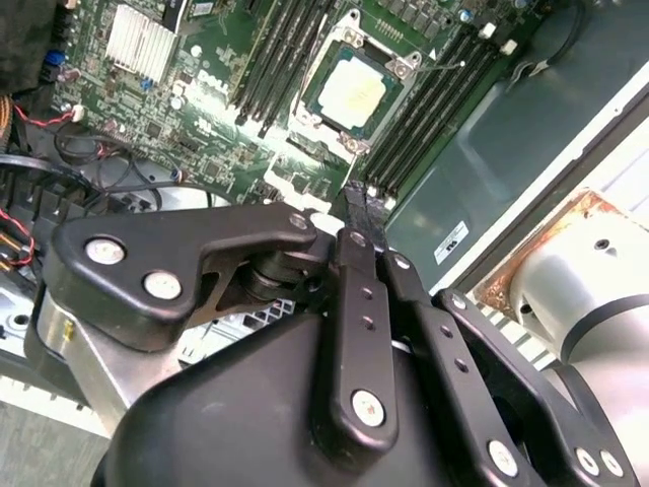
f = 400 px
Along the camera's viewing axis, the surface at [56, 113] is 34cm out.
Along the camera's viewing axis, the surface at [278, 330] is 8cm out.
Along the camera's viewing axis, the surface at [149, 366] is 7cm out.
